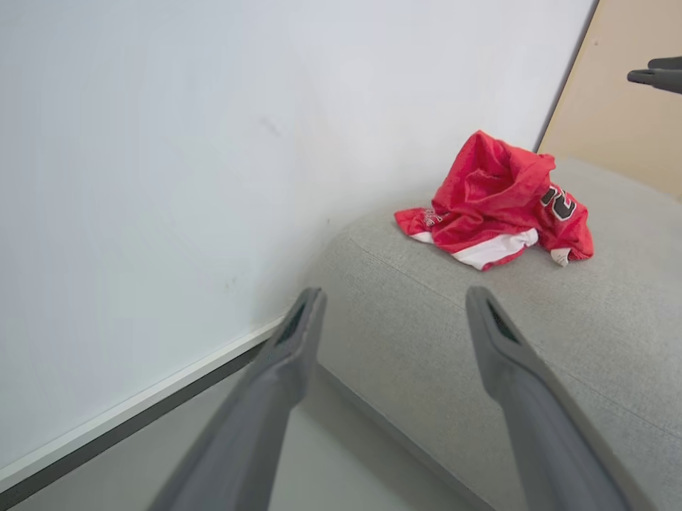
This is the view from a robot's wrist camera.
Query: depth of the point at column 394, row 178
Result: 77.9 cm
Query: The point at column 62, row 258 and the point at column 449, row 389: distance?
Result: 44.4 cm
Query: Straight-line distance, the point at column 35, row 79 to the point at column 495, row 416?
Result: 54.0 cm
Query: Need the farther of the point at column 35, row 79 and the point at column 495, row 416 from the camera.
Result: The point at column 495, row 416
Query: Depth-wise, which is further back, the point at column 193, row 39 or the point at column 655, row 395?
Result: The point at column 193, row 39
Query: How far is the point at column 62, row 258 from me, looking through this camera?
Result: 38.2 cm
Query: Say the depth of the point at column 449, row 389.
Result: 39.9 cm
